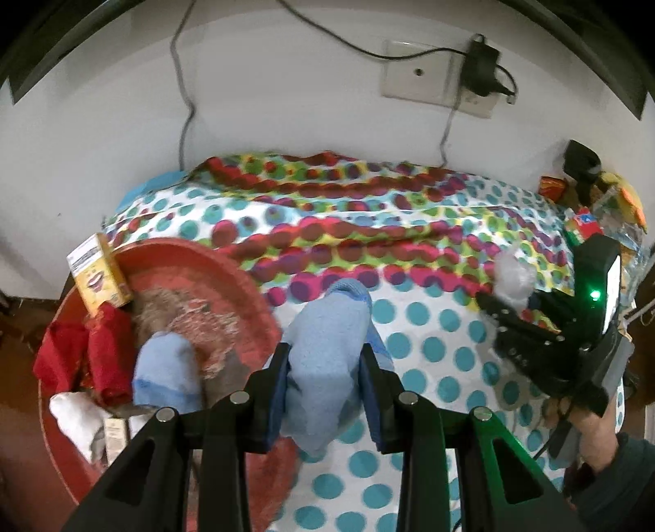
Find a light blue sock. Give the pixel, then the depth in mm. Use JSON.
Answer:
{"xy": [327, 348], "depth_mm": 97}

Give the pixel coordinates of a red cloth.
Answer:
(111, 358)

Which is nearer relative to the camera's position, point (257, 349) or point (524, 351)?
point (524, 351)

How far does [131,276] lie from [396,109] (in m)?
0.393

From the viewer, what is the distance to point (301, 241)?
250 mm

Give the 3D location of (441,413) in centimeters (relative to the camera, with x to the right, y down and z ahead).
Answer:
(3.9, 4.4, 6.8)

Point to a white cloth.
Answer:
(77,415)

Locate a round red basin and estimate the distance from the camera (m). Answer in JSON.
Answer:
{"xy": [229, 269], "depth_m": 0.201}

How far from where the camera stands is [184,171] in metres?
0.296

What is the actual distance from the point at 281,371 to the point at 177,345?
0.124 m

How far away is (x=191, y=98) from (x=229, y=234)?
0.202 metres

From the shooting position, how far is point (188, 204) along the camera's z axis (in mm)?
265

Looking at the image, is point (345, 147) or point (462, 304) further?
point (345, 147)

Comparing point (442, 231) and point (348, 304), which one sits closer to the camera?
point (348, 304)

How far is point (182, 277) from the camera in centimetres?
23.9

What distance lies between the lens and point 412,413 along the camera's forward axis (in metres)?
0.064

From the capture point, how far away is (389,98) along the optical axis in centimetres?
24.9

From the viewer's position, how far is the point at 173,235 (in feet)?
0.810

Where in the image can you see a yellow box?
(98, 280)

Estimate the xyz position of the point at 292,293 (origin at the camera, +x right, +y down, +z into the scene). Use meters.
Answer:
(-0.028, 0.012, 0.233)

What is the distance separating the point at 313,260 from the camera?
0.829ft

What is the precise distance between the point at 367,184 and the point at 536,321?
0.908 feet
